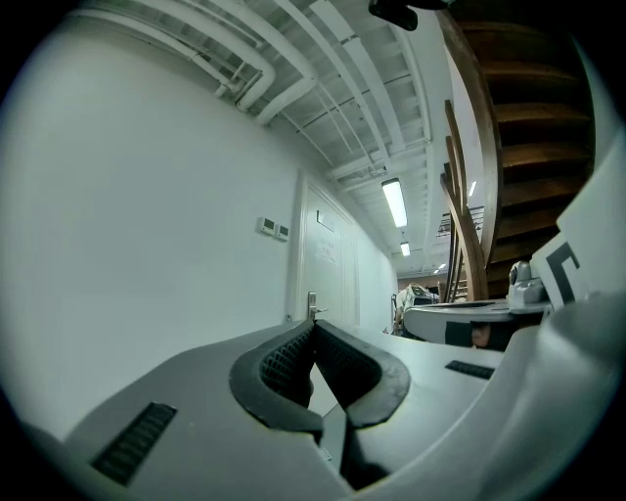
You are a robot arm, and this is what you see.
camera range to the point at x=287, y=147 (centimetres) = 109
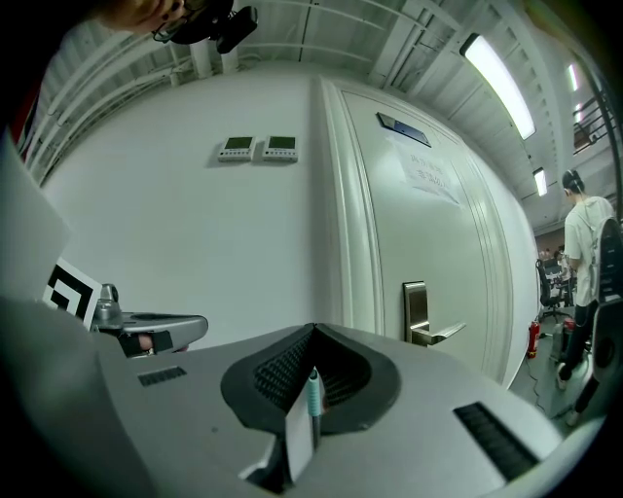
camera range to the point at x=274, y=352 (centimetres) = 6
